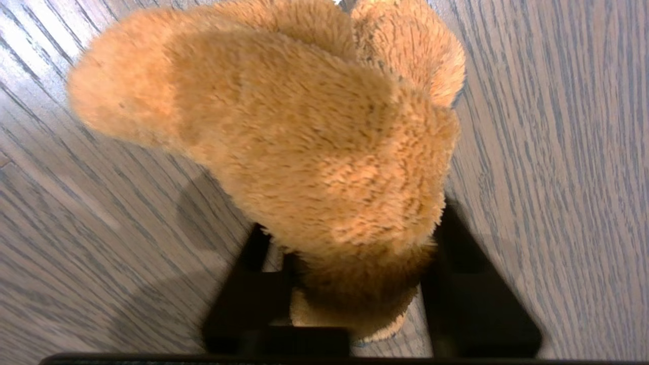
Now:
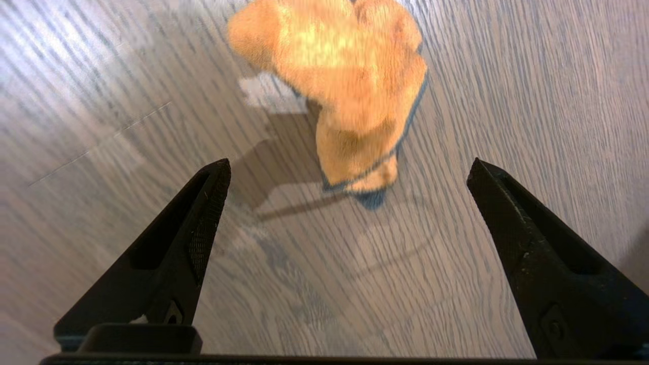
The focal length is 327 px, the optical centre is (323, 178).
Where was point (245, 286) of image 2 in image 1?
out of view
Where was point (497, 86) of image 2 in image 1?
[587, 121]
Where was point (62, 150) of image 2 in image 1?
out of view
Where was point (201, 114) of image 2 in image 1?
[70, 182]
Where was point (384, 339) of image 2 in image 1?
out of view
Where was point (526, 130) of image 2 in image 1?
[626, 187]
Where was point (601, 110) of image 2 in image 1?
out of view
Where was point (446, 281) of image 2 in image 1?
out of view
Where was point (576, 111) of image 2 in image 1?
out of view
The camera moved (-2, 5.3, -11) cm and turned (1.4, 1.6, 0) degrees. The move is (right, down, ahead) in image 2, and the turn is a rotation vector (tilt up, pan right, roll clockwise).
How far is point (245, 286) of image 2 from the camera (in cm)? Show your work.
Match in image 1: out of view, so can't triangulate
Depth ≈ 30.8 cm
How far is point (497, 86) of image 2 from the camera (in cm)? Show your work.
Match in image 1: (587, 121)
Lens distortion: too large to triangulate
Depth ≈ 27.3 cm
